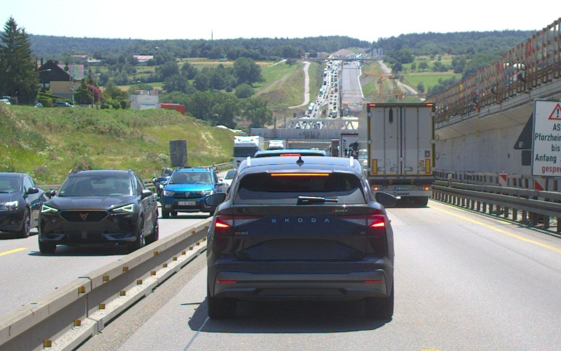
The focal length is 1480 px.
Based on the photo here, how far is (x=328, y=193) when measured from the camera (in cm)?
1351

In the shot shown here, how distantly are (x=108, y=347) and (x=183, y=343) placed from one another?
2.23 ft

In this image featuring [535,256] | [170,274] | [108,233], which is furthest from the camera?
[108,233]

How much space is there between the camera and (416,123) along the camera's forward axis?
185ft

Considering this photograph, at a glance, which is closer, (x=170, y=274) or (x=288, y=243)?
(x=288, y=243)

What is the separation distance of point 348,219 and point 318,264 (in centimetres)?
49

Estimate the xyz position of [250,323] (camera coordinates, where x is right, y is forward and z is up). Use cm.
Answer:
(-28, 1394, -139)

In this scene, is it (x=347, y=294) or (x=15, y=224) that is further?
(x=15, y=224)

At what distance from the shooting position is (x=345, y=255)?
1341cm

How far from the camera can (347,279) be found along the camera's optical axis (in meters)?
13.3

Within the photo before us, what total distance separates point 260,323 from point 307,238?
1.15m

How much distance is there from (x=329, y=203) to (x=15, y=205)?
68.3ft

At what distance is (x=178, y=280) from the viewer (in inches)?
766

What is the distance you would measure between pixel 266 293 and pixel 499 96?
60.1 meters

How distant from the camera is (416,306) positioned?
15.8 m

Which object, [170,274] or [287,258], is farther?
[170,274]

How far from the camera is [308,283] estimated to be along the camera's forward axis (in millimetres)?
13330

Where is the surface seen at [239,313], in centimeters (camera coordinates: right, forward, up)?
(-39, 1405, -130)

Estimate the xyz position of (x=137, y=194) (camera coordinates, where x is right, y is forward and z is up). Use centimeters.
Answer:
(-267, 2778, -36)

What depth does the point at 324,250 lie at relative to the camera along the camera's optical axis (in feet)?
43.9

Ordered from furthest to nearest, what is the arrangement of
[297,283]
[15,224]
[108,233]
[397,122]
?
1. [397,122]
2. [15,224]
3. [108,233]
4. [297,283]

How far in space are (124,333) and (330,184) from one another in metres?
2.33

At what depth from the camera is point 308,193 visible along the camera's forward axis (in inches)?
531
